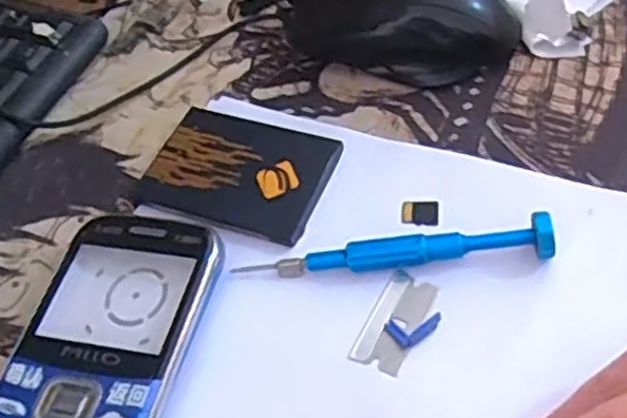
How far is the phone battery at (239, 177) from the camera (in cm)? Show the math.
Opposite edges: (158, 152), (319, 198)
True span across the view ≈ 7.2 cm
Span in the image = sqrt((319 - 158)^2 + (198 - 152)^2) = 167 px
Focal length ≈ 750 px
Distance = focal length * true span / span in the image = 750 * 7.2 / 167 = 32.3 cm
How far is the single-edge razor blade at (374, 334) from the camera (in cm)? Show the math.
Opposite edges: (411, 274), (355, 363)
True span across the view ≈ 3.8 cm
Span in the image = sqrt((411 - 355)^2 + (363 - 274)^2) = 105 px
Distance = focal length * true span / span in the image = 750 * 3.8 / 105 = 27.1 cm
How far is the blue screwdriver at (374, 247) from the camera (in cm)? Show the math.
Opposite edges: (233, 269), (556, 247)
True span across the view ≈ 12.2 cm
Span in the image = sqrt((556 - 233)^2 + (269 - 247)^2) = 324 px
Distance = focal length * true span / span in the image = 750 * 12.2 / 324 = 28.2 cm
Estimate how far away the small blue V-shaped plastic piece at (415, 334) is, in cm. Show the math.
Opposite edges: (384, 328), (441, 319)
True span across the view ≈ 2.0 cm
Span in the image = sqrt((441 - 384)^2 + (328 - 319)^2) = 58 px
Distance = focal length * true span / span in the image = 750 * 2.0 / 58 = 25.9 cm
